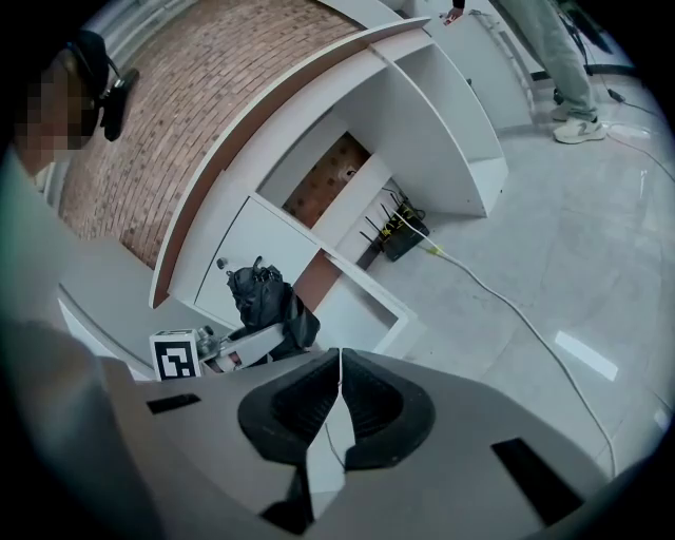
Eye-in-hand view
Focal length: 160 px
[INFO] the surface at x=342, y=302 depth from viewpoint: 46 cm
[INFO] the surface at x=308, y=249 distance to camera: 36 cm
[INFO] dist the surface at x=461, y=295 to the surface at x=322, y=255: 48 cm
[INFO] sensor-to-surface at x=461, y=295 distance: 46 cm
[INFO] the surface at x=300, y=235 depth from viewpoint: 34 cm
